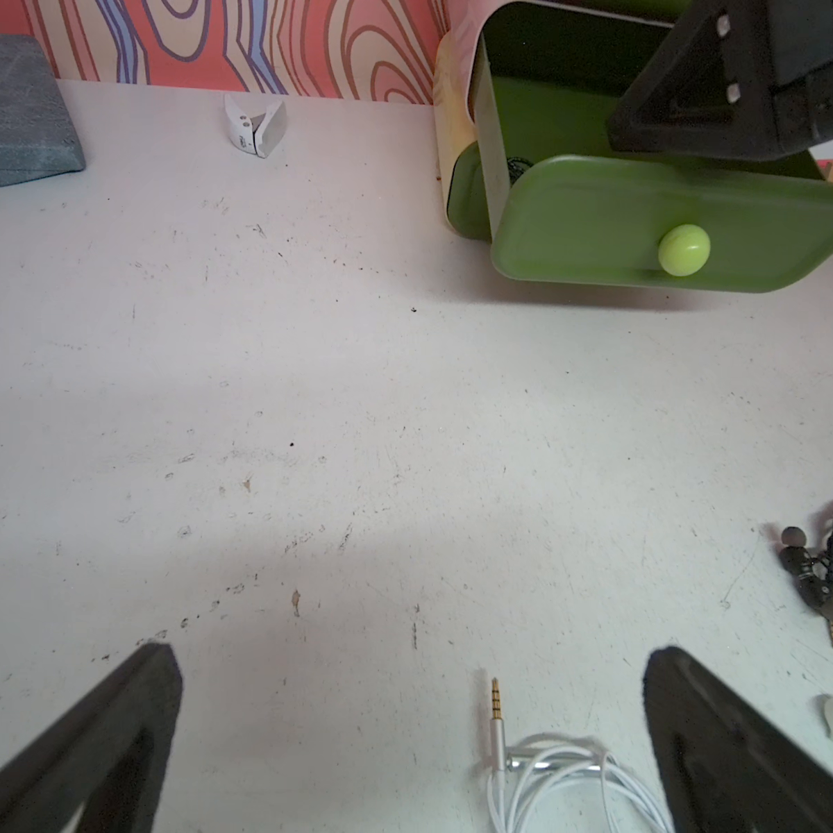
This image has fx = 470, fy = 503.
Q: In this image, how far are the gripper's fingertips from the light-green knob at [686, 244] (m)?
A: 0.232 m.
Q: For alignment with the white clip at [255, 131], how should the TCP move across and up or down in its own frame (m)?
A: Left: 0.141 m; up: 0.106 m.
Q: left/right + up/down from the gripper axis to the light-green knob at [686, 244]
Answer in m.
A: Right: 0.134 m; up: 0.051 m.
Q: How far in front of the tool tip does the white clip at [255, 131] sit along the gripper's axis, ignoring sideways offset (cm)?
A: 39.0 cm.
